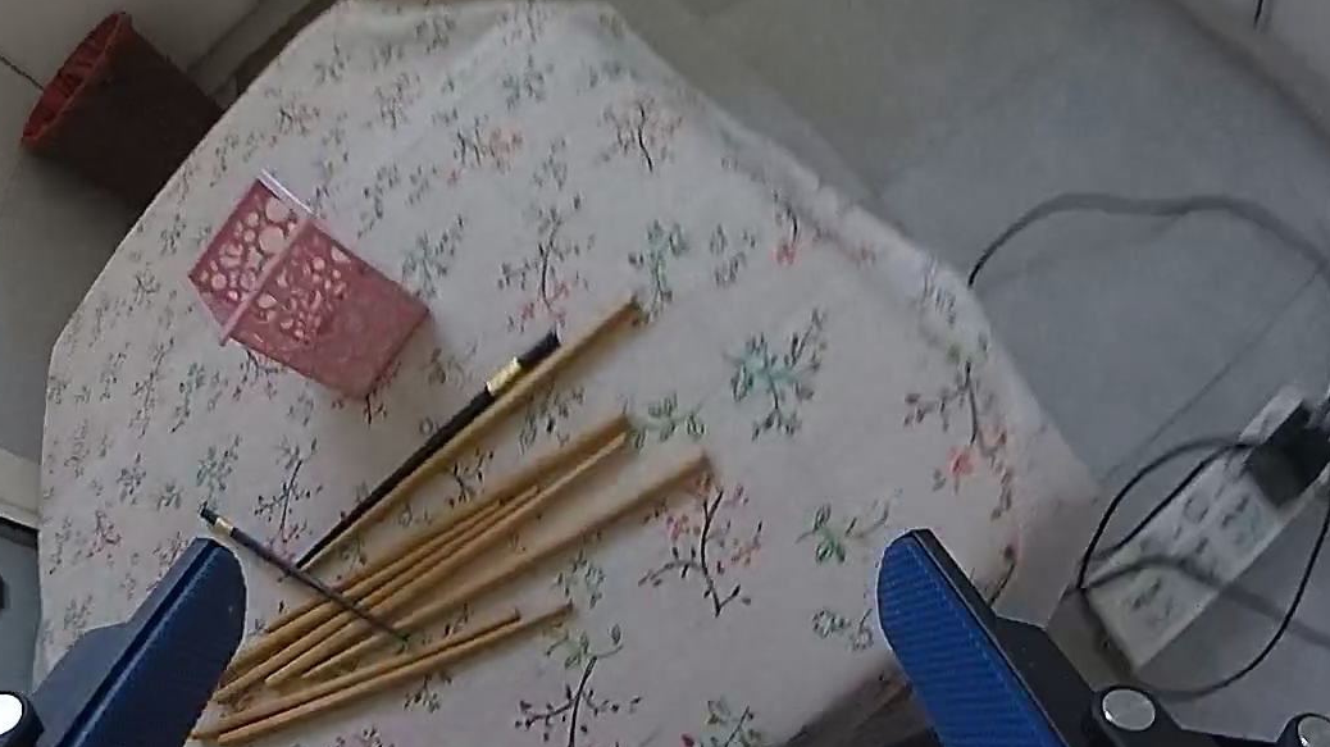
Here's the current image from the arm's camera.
Question: For the white power strip to be kept by the crop, which half of the frame should be trimmed off, left or right?
Answer: left

Question: Which way should a virtual pan shift the view, left or right, so that the white power strip drifts toward the centre?
Answer: right

Question: Assuming grippers parked at each side edge of the image and the closer one picks things up, will the right gripper pick up the brown waste bin at (x=117, y=114)?
Answer: no

